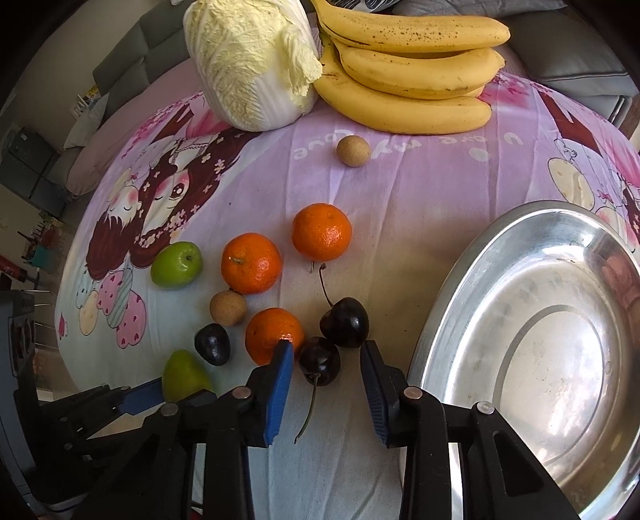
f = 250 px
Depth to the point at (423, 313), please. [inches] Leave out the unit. 5.2
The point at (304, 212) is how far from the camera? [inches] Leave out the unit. 5.6
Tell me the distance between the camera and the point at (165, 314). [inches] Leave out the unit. 7.1
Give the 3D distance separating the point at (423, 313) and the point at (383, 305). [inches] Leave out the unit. 1.0
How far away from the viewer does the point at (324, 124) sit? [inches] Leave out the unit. 7.6
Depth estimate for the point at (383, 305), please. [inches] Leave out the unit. 5.5
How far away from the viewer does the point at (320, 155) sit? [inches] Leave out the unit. 7.2
